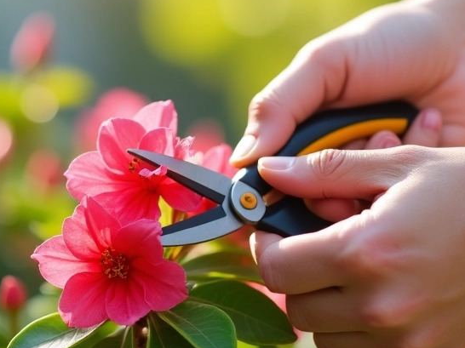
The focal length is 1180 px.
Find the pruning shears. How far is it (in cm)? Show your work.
Location: (255, 189)
Edges: (163, 230), (414, 108)
Size in the image = sqrt((414 - 163)^2 + (230 - 108)^2) = 279 px
Physical size ≈ 10.8 cm
Distance from the camera = focal length * physical size / size in the image = 1180 * 10.8 / 279 = 45.7 cm
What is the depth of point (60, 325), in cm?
41.6
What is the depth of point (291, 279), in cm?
42.3
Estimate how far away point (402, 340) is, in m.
0.423
